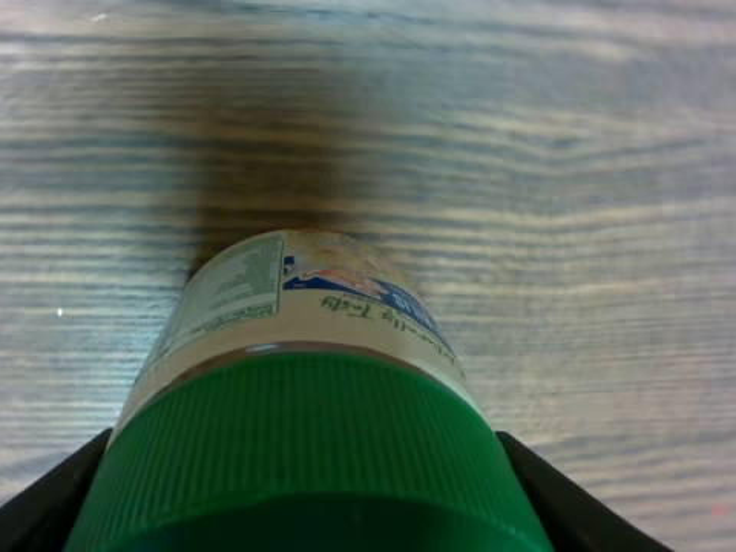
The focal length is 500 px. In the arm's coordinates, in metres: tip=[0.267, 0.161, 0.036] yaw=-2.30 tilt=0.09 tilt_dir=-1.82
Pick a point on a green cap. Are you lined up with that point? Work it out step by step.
Green cap: pixel (310, 451)
Spot straight below the gripper: (302, 340)
Offset right in the image ≈ -0.002 m
Offset up in the image ≈ 0.028 m (measured in the arm's xy plane; from this camera angle, the point appears below the landing spot)
Image right, in the arm's axes = (cos(yaw), sin(yaw)) = (cos(-2.30), sin(-2.30)) = (-0.666, -0.746)
Image up, in the arm's axes = (-sin(yaw), cos(yaw)) = (0.746, -0.666)
Move = offset right * image right + offset up * image up = -0.002 * (-0.666, -0.746) + 0.028 * (0.746, -0.666) = (0.022, -0.017) m
Goal = tip + move = (0.267, 0.161) + (0.022, -0.017) = (0.289, 0.144) m
Distance to move = sqrt(0.022^2 + (-0.017)^2) = 0.028 m
Lined up (within 0.02 m)? 0.028 >= 0.02, so no
